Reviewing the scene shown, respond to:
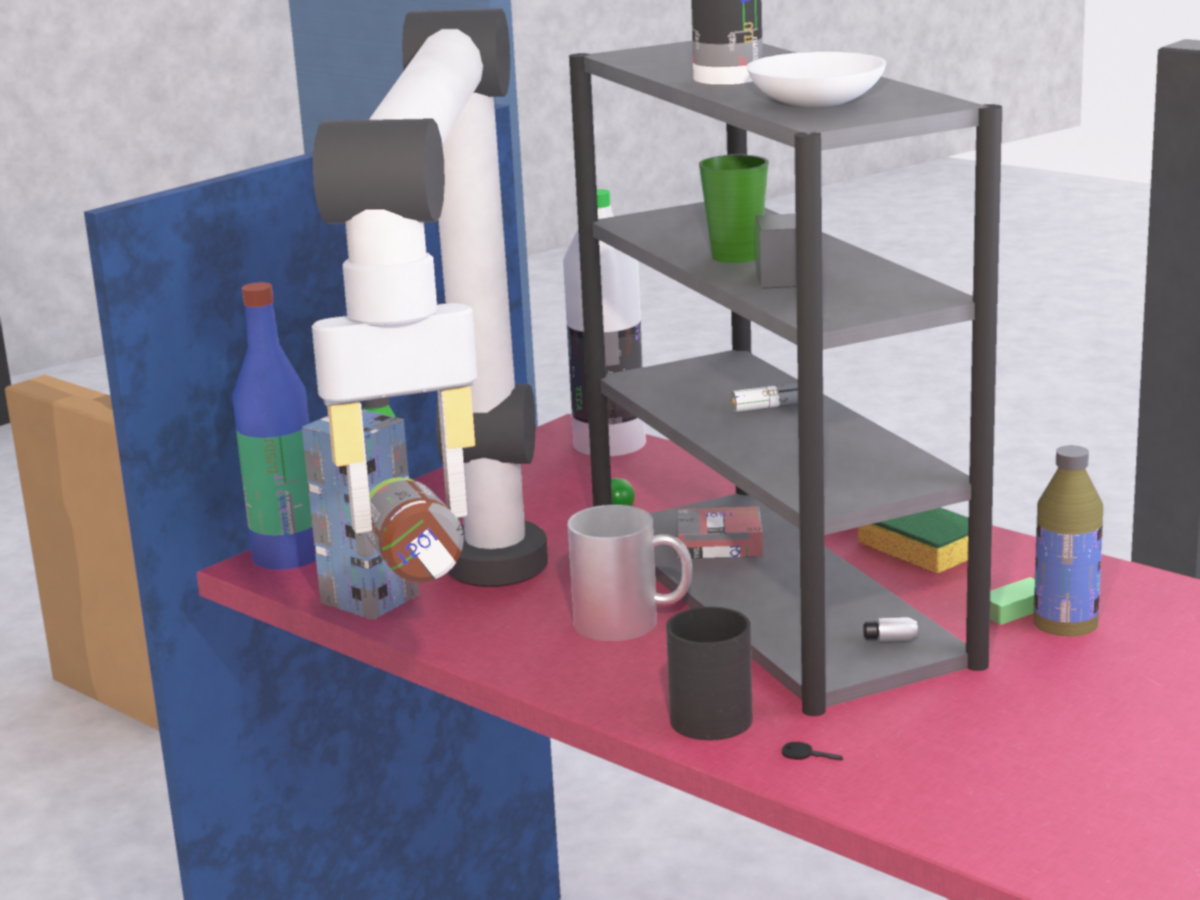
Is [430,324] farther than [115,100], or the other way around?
[115,100]

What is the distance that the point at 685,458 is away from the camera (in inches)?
92.96

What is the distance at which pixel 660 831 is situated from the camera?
301.2 cm

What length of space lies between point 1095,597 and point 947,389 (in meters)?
2.925

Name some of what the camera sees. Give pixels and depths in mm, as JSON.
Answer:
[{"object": "mug", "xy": [618, 572], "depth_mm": 1898}, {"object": "block", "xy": [1012, 601], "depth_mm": 1917}]

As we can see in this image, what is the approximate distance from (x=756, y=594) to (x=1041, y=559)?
28.0cm

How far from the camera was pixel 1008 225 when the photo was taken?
240.71 inches

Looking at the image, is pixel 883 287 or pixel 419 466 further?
pixel 419 466

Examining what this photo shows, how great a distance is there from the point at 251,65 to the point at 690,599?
373.0 centimetres

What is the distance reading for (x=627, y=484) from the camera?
2.201 m

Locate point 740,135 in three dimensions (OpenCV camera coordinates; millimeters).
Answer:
(145, -325, 2064)

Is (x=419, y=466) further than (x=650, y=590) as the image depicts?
Yes

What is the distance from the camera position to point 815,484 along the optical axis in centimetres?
168.7

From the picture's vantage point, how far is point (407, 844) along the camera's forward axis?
8.488 feet

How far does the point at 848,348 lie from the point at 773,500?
336.9 centimetres

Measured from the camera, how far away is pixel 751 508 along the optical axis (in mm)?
2103

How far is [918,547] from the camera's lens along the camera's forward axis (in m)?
2.038

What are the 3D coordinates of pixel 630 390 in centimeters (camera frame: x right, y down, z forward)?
(3.1, -6.1, 204.7)
